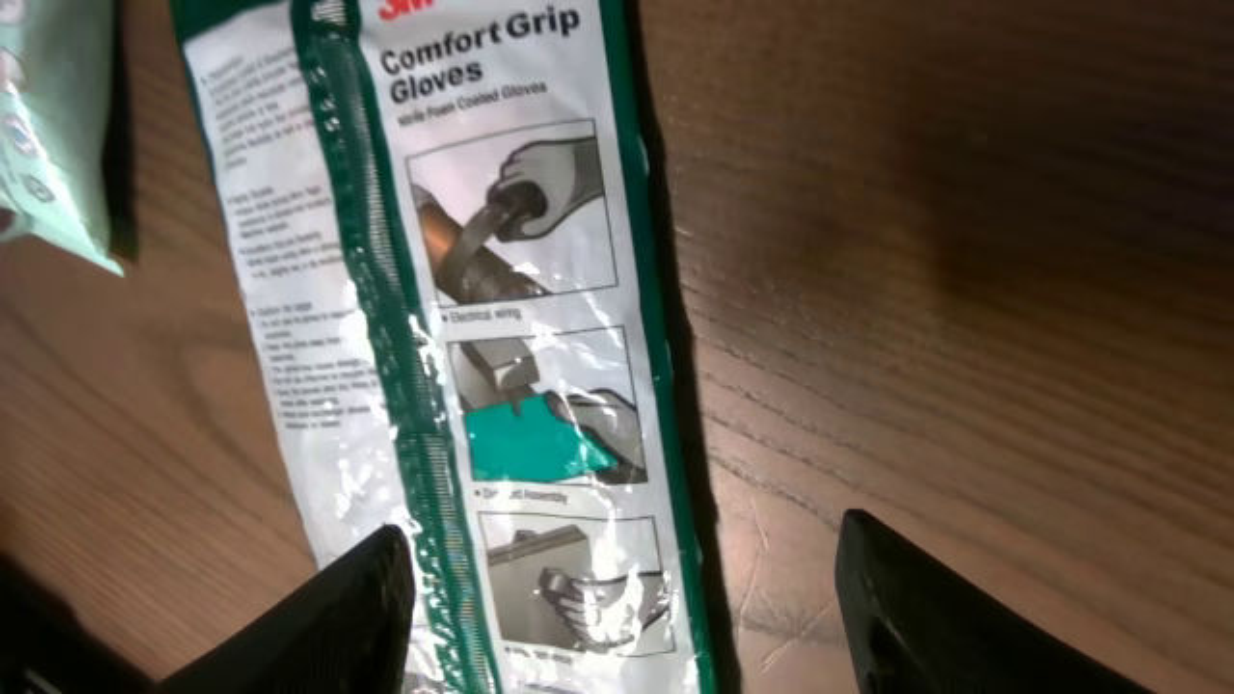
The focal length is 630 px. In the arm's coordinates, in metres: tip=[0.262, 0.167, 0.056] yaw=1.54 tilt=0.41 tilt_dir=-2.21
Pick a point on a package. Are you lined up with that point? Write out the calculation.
Package: pixel (430, 172)
Going straight down, the gripper lands at: (705, 432)
Error right in the picture ~ -0.066 m
Error up in the picture ~ 0.064 m
Picture right, in the arm's axes = (cos(yaw), sin(yaw)) = (cos(1.54), sin(1.54)) = (0.031, 1.000)
Picture up, in the arm's axes = (-sin(yaw), cos(yaw)) = (-1.000, 0.031)
Move = error right * picture right + error up * picture up = -0.066 * (0.031, 1.000) + 0.064 * (-1.000, 0.031) = (-0.066, -0.064) m
New position = tip + move = (0.262, 0.167) + (-0.066, -0.064) = (0.196, 0.103) m
Length of the move = sqrt((-0.066)**2 + (-0.064)**2) = 0.092 m
Lined up (within 0.02 m)? 0.092 >= 0.02, so no
